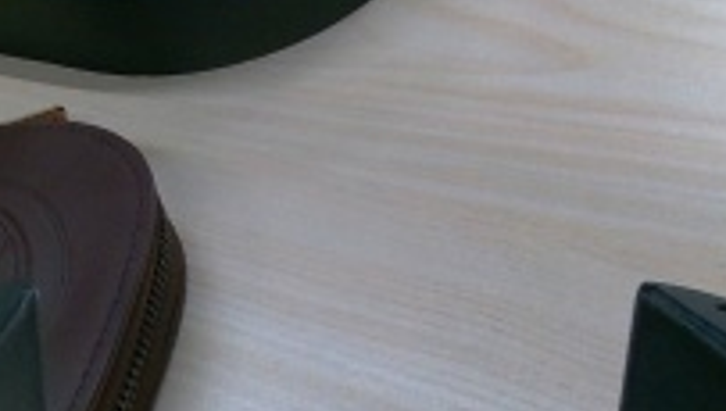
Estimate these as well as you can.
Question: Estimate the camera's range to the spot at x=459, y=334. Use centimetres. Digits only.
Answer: 16.3

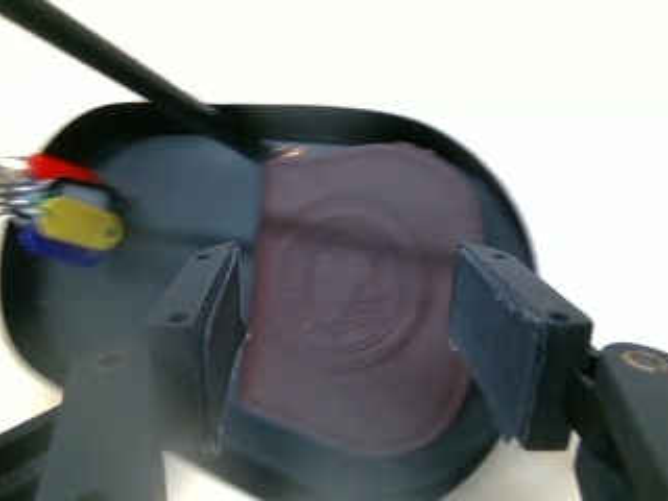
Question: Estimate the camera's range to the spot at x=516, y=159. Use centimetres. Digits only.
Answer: 17.9

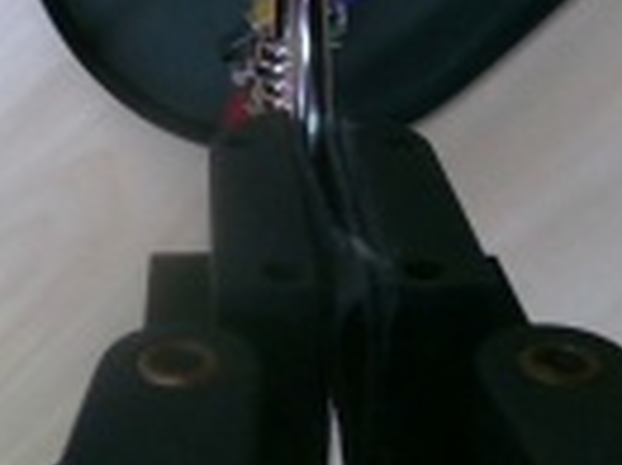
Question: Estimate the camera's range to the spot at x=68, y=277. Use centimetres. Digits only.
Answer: 33.0

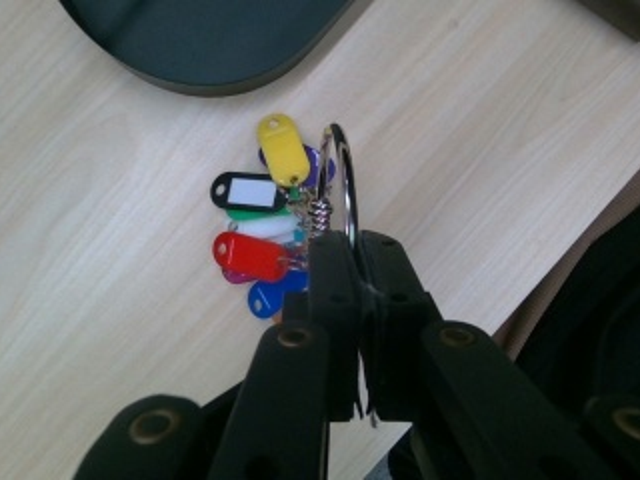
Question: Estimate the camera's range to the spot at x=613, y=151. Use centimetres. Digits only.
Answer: 27.8

